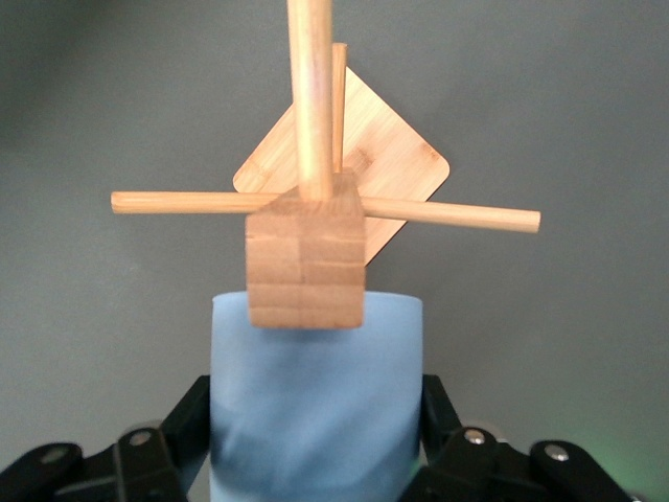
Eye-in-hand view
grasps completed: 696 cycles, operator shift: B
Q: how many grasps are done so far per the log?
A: 696 cycles
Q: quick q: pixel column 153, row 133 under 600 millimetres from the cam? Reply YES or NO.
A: YES.
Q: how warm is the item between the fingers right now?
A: I can't tell its temperature from a photo.
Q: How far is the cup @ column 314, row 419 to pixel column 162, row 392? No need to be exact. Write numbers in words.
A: Four hundred thirty-eight millimetres.
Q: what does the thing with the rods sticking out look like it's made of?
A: It looks like it's made of light-coloured wood.
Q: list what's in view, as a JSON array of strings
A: ["light blue cylindrical object", "wooden stand with pegs and a square base", "black gripper fingers", "grey surface"]
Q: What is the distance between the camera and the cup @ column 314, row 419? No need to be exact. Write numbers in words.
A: One hundred nine millimetres.
